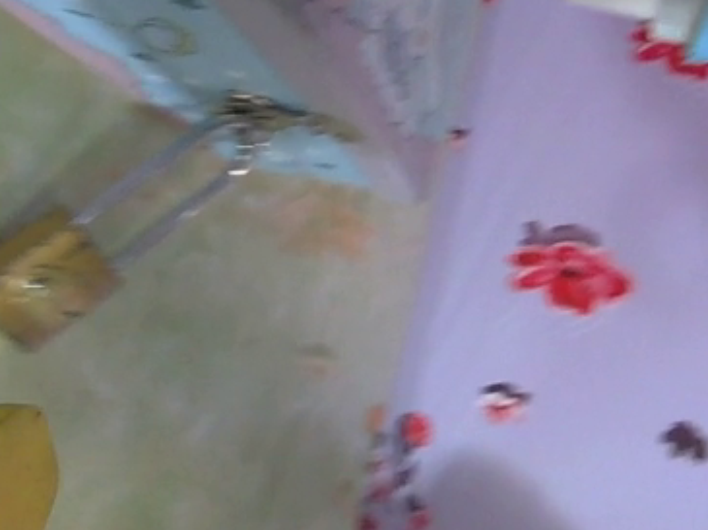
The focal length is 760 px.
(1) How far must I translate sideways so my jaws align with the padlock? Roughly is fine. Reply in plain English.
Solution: I need to move sideways to line up with the padlock, and the move is 3 in to the left.
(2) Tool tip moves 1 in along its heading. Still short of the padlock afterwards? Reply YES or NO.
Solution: YES
